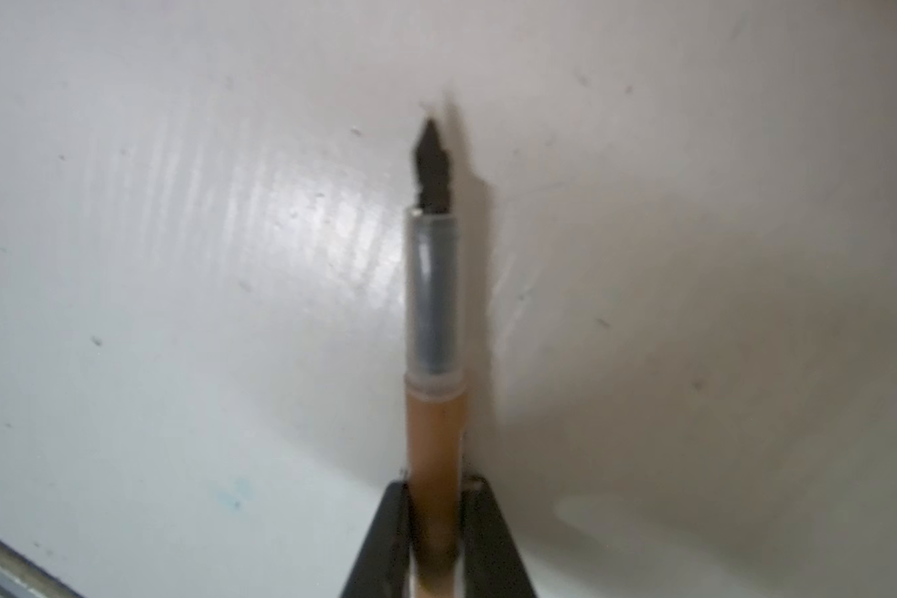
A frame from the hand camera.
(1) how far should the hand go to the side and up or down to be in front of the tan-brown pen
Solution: 1mm right, 31mm up
